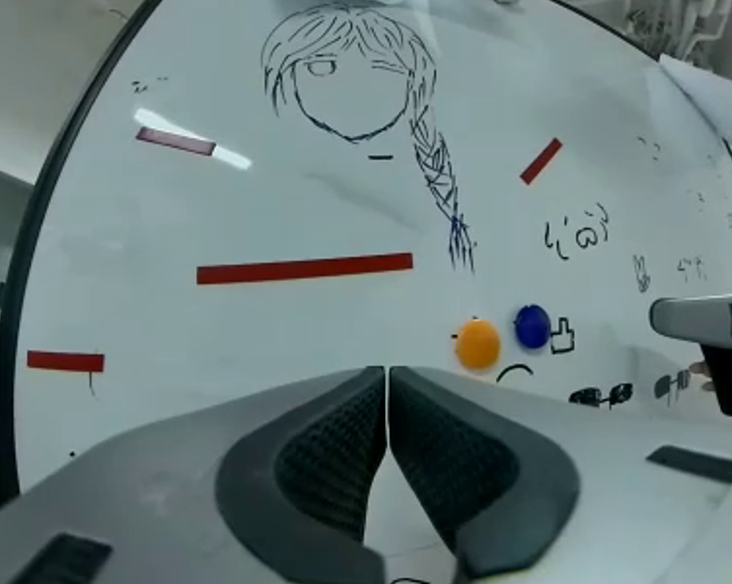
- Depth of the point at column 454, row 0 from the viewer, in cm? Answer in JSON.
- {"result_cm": 24.1}
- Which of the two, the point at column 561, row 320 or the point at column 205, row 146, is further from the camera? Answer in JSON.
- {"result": "point at column 561, row 320"}
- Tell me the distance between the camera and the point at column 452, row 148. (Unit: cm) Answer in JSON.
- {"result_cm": 20.1}
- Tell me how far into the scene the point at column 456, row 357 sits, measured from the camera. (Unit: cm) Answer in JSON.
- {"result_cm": 17.8}
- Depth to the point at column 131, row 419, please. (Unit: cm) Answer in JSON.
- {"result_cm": 14.0}
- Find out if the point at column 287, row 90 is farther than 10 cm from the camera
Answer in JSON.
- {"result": true}
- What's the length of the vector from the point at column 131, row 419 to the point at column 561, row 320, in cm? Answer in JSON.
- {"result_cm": 28.1}
